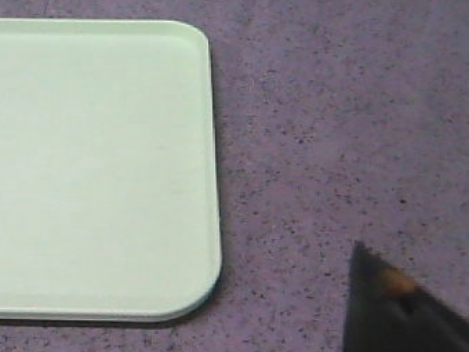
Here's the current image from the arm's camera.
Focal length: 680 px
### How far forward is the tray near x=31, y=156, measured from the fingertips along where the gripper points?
about 28.3 centimeters

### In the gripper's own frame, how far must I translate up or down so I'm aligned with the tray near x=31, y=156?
down by 8.9 centimeters

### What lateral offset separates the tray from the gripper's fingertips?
left by 7.4 centimeters

